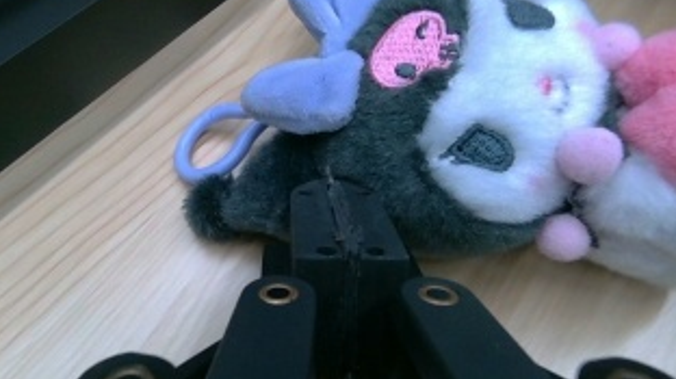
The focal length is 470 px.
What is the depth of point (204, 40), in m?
0.169
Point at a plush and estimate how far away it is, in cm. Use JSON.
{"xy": [655, 219], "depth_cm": 9.0}
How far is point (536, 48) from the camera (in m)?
0.099
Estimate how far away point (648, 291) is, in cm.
11.3
